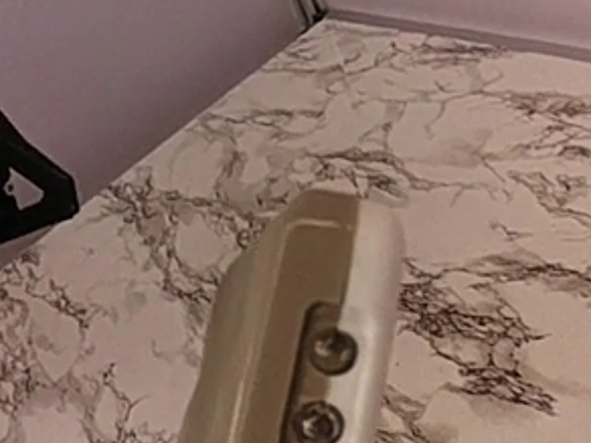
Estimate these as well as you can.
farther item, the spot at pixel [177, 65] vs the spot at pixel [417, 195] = the spot at pixel [177, 65]
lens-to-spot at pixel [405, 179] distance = 23.1 inches
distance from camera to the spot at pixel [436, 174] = 22.6 inches
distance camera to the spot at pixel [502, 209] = 20.2 inches
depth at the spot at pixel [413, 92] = 26.5 inches
